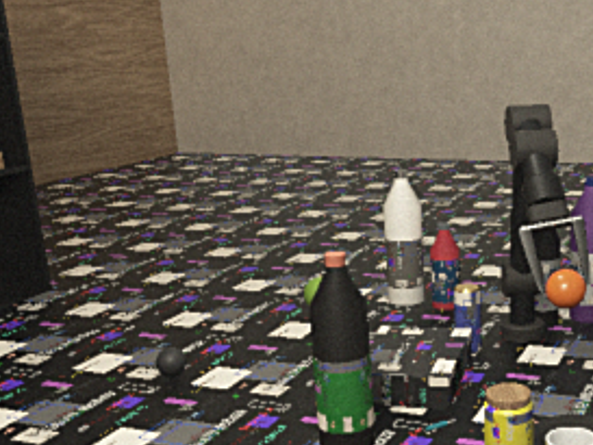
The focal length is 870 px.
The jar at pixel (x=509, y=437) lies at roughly 3.7 ft from the camera.
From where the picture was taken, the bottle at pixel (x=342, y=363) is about 4.2 ft away.
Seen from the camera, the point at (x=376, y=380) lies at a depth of 4.8 ft.
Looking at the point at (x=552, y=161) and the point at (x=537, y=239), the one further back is the point at (x=537, y=239).
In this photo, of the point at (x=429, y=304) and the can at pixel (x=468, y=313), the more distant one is the point at (x=429, y=304).
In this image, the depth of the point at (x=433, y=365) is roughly 4.9 ft.
